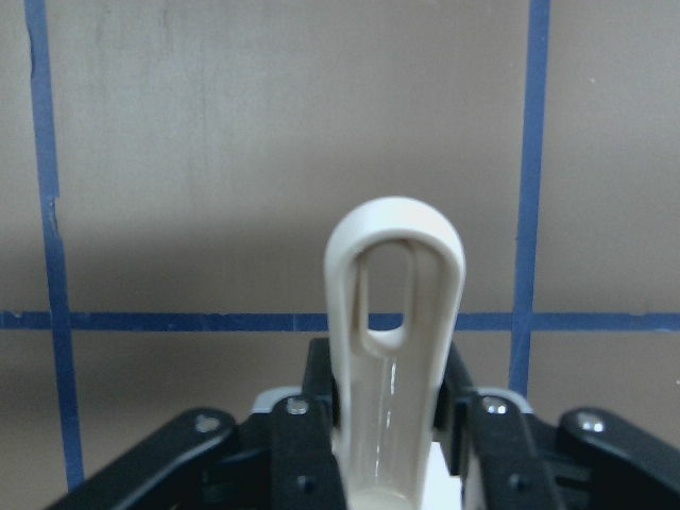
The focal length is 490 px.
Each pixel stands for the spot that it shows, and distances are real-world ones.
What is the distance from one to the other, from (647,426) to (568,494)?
0.21 m

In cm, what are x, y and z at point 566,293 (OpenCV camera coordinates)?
(11.8, 2.1, 26.1)

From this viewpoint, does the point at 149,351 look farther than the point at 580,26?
Yes

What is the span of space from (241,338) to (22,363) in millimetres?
118

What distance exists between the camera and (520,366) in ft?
0.87

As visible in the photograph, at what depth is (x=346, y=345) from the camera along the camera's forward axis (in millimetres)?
134

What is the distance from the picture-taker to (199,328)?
0.880 ft

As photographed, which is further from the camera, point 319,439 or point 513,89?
point 513,89

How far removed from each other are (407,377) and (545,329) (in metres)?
0.14

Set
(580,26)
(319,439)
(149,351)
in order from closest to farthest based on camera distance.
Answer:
(319,439) < (580,26) < (149,351)

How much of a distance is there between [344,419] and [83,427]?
202 mm

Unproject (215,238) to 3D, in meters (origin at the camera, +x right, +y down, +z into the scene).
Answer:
(-0.069, -0.008, 0.263)

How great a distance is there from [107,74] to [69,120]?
0.101ft

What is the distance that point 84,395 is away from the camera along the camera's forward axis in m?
0.27

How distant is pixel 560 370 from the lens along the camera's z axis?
266mm

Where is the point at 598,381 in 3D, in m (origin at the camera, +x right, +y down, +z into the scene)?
(0.138, 0.070, 0.266)

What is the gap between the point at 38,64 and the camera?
254mm

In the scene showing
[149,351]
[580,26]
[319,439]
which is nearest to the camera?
[319,439]

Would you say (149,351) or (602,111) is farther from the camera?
(149,351)

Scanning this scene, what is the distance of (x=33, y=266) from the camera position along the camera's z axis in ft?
0.85

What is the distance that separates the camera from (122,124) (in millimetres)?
252

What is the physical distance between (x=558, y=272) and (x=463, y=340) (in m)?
0.06

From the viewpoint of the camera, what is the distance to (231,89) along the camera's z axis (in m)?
0.25
